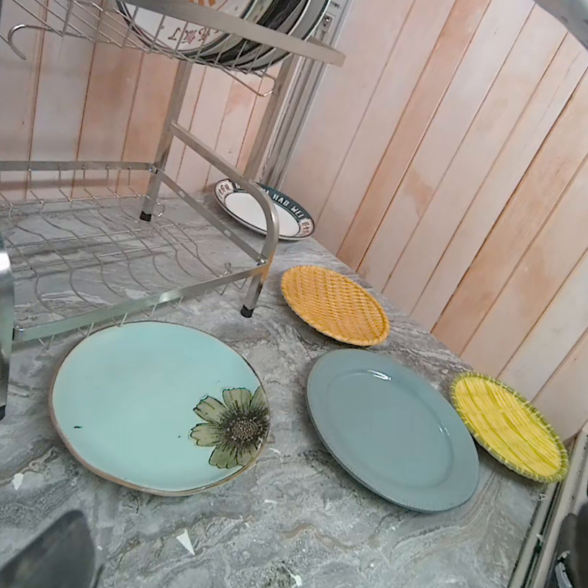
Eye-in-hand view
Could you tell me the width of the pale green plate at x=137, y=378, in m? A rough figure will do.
0.19 metres

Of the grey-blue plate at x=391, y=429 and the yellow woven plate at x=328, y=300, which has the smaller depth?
The grey-blue plate is the nearer one.

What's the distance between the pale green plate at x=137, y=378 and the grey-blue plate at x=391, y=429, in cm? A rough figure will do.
Straight line: 29 centimetres.

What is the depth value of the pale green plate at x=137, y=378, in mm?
Approximately 466 millimetres.

